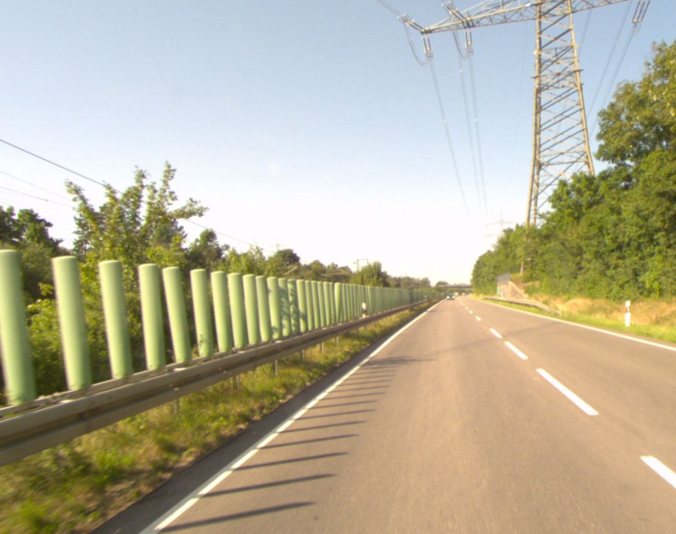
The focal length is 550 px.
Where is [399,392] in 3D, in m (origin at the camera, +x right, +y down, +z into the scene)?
(1.14, 2.20, 9.47)

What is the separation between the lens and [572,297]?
4044 cm

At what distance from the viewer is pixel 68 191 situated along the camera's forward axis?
10636mm

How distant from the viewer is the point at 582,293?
39074 mm

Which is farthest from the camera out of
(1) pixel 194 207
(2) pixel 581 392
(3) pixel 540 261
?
(3) pixel 540 261

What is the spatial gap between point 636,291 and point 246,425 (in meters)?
26.5

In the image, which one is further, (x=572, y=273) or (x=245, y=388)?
(x=572, y=273)

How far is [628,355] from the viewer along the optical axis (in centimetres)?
1234

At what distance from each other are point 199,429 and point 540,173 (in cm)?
7387

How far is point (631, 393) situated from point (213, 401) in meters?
6.56

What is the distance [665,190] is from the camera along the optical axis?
19461 mm

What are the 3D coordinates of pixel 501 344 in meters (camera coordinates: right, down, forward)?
(5.20, 2.42, 16.35)

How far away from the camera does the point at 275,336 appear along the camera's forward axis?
441 inches

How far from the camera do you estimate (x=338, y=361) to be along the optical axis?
45.5ft

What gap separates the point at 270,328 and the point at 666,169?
1763cm

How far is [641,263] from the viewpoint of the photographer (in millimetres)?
25717

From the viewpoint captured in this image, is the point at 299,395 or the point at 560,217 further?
the point at 560,217

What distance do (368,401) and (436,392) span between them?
3.95 feet

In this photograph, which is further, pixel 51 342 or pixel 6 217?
pixel 6 217

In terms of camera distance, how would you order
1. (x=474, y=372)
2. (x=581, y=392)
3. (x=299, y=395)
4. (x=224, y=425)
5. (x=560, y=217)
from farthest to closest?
(x=560, y=217) > (x=474, y=372) > (x=299, y=395) > (x=581, y=392) > (x=224, y=425)

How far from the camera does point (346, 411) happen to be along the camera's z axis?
8036mm

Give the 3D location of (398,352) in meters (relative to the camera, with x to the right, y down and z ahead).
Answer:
(1.85, 2.48, 15.63)

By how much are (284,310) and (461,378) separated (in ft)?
13.0
